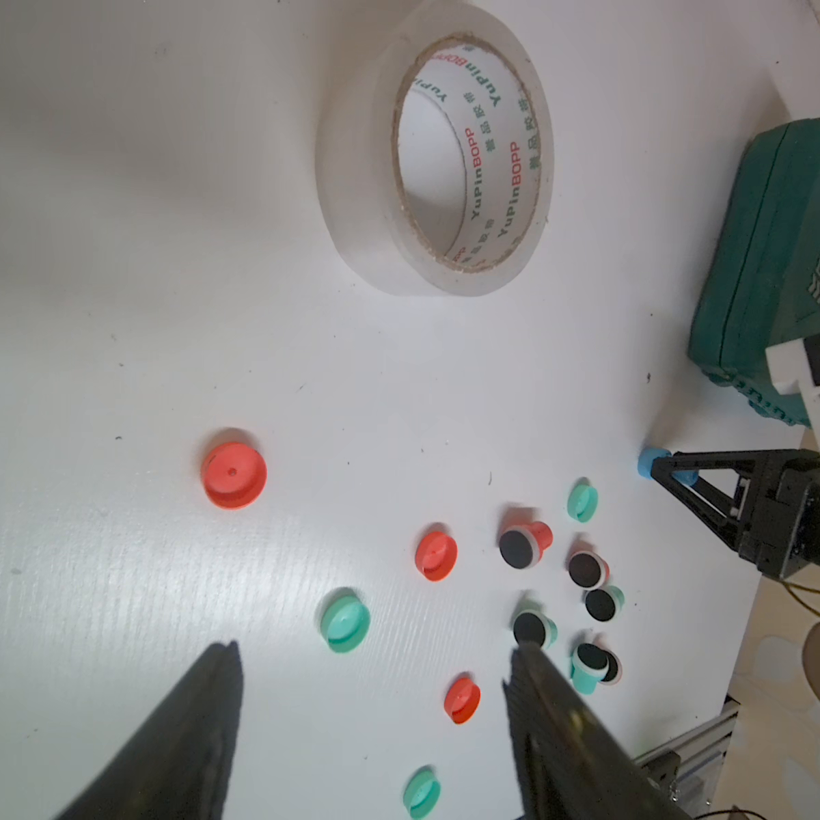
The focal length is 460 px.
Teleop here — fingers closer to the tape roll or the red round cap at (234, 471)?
The red round cap is nearest.

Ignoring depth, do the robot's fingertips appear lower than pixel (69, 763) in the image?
No.

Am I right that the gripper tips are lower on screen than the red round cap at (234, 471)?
Yes.

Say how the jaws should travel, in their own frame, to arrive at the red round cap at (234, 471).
Shift 6.1 cm to the left, 2.2 cm down and 10.1 cm forward.

